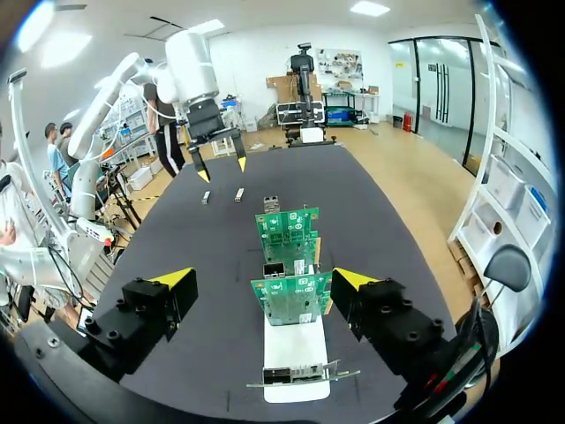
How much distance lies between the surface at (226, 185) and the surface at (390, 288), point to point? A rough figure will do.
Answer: 21in
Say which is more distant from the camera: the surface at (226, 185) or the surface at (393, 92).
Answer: The surface at (393, 92)
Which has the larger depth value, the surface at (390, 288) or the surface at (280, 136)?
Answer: The surface at (280, 136)
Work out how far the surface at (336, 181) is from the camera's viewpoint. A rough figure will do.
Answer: 19in
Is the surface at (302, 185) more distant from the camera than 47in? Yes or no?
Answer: No
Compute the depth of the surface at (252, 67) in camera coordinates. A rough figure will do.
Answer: 118in
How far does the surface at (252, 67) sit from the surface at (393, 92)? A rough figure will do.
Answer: 131in
